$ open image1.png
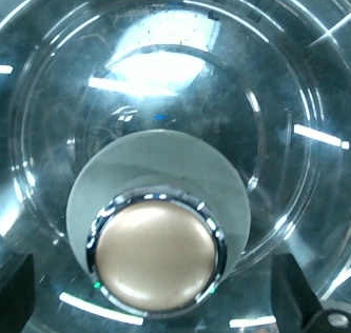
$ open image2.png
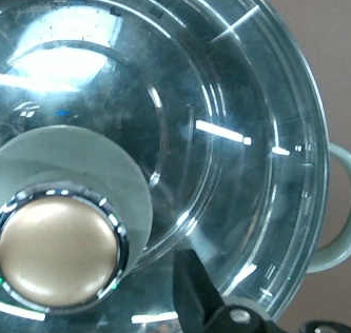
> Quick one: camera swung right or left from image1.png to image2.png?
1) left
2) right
2
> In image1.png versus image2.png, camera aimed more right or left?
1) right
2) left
2
